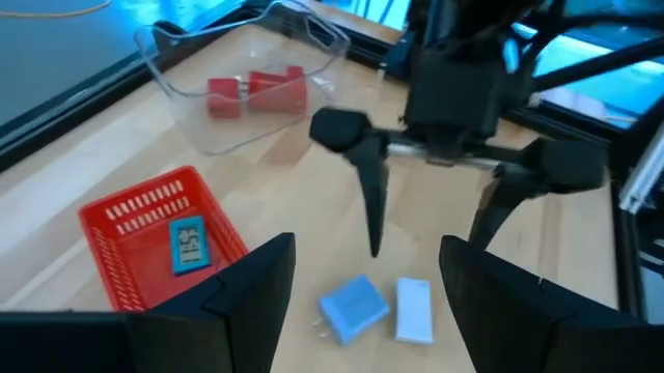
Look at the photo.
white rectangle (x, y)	(414, 310)
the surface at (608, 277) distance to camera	41.1cm
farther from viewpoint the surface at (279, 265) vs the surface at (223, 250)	the surface at (223, 250)
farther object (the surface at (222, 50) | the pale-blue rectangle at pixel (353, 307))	the surface at (222, 50)
